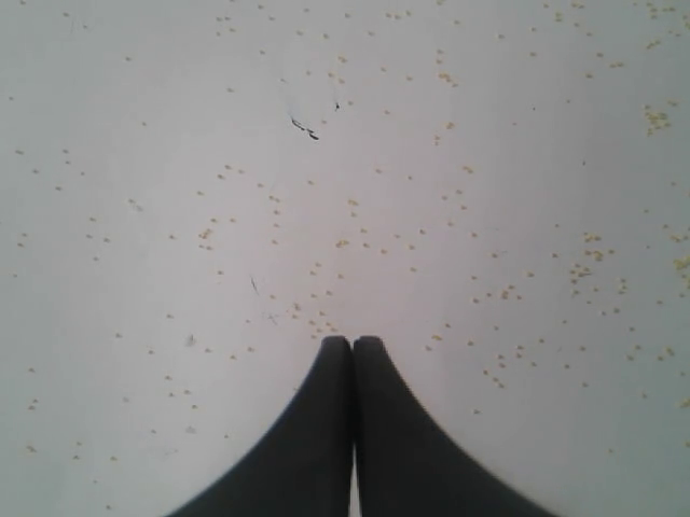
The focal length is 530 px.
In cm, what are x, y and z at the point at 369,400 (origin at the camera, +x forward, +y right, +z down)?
(8.8, 0.4, 2.7)

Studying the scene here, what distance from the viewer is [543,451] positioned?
217 mm

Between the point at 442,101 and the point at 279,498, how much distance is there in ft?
0.615

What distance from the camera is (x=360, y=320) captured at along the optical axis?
0.731ft

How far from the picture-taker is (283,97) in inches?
8.91

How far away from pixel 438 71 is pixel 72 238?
0.564 feet

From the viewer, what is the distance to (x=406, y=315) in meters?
0.221

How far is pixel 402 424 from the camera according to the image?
0.081 m

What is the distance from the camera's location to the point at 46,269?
23.3cm

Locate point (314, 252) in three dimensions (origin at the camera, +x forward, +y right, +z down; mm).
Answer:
(224, -12, 8)

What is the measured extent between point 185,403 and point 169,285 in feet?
0.166

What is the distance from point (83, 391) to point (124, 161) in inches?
3.98

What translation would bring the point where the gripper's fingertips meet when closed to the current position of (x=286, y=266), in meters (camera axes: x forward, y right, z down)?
(0.106, -0.026, -0.018)

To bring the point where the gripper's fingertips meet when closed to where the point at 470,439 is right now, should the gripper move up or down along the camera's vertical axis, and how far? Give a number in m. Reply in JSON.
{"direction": "down", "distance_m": 0.052}

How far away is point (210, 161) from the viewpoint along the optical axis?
0.749 ft

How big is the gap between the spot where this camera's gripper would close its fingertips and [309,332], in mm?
106

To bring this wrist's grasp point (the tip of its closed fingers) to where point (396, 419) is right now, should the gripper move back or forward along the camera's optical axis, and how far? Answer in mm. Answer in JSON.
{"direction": "back", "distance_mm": 37}

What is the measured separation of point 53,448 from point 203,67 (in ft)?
0.581

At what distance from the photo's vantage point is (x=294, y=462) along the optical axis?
0.231ft

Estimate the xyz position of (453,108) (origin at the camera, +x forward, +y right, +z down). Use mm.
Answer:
(221, 46, -53)

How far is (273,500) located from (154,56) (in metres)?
0.213

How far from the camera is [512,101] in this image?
219mm
